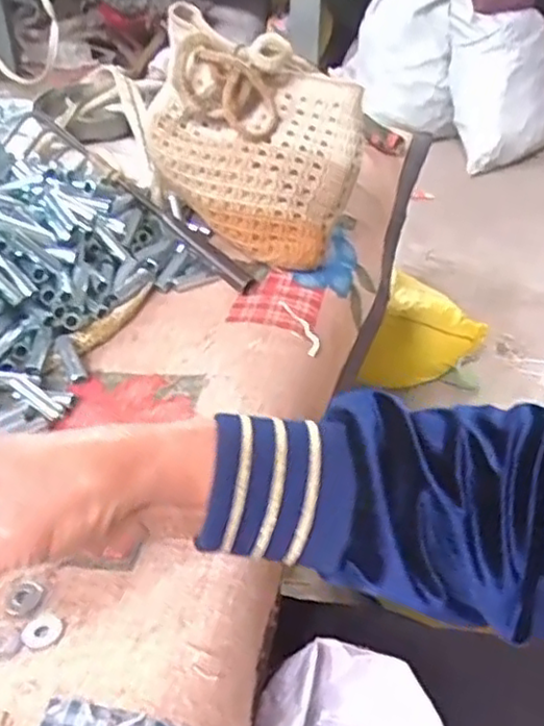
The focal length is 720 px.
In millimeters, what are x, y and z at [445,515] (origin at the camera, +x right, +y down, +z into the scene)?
(76, 67, 315)

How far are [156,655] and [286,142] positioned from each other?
0.419 m

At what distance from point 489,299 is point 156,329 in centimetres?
121.4

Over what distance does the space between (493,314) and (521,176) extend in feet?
2.466

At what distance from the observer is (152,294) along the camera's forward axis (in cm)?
60.1

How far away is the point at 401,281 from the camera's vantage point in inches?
52.19

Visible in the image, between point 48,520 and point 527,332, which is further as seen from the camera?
point 527,332

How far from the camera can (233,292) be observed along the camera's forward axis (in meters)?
0.594

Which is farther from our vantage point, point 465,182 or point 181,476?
point 465,182

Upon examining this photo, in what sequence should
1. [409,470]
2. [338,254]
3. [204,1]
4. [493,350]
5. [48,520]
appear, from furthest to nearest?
1. [204,1]
2. [493,350]
3. [338,254]
4. [409,470]
5. [48,520]

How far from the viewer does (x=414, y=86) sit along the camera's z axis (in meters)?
1.994

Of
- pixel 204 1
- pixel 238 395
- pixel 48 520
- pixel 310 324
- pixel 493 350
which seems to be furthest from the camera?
pixel 204 1

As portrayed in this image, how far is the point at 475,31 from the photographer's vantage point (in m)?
2.079

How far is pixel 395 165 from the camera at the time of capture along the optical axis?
878mm

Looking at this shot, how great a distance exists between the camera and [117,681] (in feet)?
1.085

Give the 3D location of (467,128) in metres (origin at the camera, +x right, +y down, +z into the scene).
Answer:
(0.558, -0.669, 2.042)

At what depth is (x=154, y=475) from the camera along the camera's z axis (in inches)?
11.89

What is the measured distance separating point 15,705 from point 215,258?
1.232 ft

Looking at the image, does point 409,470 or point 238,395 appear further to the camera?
point 238,395

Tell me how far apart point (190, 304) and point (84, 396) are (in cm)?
13.1

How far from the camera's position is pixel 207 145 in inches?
24.16

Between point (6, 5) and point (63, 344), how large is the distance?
242.7 centimetres

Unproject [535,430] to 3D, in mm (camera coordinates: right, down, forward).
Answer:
(122, 31, 331)
